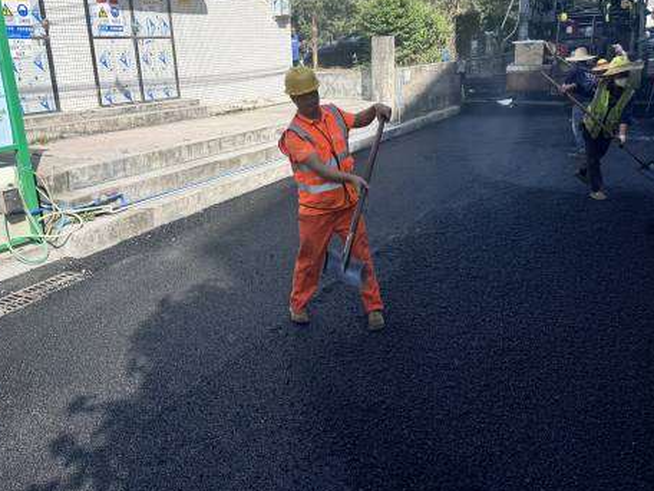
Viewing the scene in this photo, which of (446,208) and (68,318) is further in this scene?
(446,208)

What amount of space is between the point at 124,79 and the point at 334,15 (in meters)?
28.0

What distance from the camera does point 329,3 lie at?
117ft

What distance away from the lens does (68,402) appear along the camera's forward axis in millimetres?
3667

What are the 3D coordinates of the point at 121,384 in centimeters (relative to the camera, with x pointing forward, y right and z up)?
(385, -130, -88)

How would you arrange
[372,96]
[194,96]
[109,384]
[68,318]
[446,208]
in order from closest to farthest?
[109,384]
[68,318]
[446,208]
[194,96]
[372,96]

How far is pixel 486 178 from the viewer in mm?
8956

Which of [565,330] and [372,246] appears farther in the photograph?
[372,246]

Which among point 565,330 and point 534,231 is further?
point 534,231

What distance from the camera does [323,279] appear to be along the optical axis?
5444 mm

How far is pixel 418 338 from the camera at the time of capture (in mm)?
4275

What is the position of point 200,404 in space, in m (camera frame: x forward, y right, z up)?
(3.58, -0.75, -0.93)

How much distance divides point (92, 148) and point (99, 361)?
5.47 m

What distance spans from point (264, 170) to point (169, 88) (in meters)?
4.85

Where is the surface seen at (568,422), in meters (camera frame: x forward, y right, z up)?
(3.30, 1.29, -0.95)

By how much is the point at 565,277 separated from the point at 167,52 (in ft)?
33.0

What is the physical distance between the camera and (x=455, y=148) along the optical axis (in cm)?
1153

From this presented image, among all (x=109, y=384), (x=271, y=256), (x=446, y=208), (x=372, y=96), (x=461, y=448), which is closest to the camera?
(x=461, y=448)

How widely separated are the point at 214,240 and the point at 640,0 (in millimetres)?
13037

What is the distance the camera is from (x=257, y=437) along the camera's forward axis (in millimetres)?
3265

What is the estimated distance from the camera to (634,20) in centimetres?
1449

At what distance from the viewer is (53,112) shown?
10339 millimetres

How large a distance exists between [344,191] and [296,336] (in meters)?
1.10
